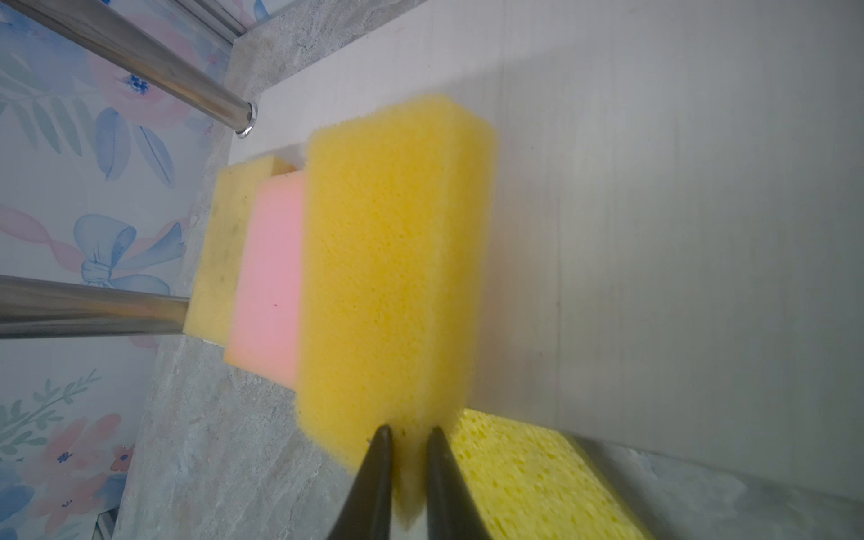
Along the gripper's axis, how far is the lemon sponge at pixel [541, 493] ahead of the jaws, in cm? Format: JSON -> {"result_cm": 2.2}
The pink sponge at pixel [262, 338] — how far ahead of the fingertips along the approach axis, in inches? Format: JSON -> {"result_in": 2.4}
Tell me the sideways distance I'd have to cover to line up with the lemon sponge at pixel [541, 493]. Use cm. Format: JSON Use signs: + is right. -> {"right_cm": 6.5}
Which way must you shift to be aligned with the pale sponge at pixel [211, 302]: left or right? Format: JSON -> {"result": "left"}
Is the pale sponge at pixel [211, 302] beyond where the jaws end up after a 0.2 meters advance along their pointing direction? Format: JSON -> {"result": false}
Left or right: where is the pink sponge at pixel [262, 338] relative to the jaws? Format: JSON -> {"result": "left"}
